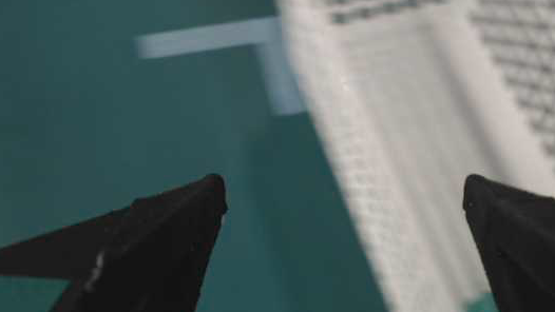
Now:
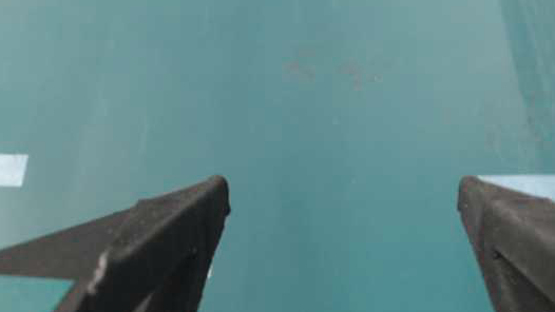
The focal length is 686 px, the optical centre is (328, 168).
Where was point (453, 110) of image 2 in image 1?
out of view
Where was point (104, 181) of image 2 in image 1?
out of view
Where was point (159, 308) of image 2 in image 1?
on the gripper
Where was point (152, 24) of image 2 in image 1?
out of view
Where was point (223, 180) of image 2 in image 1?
on the gripper
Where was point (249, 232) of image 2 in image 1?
out of view
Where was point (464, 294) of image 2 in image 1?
out of view
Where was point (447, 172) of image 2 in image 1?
out of view
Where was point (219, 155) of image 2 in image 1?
out of view
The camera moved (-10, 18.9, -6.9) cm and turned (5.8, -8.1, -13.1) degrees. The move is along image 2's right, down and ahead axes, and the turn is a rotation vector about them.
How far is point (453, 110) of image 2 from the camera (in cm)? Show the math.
Match in image 1: out of view, so can't triangulate
Depth ~ 36.6 cm
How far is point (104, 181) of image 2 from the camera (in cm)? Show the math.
Match in image 1: out of view, so can't triangulate
Depth ~ 32.8 cm
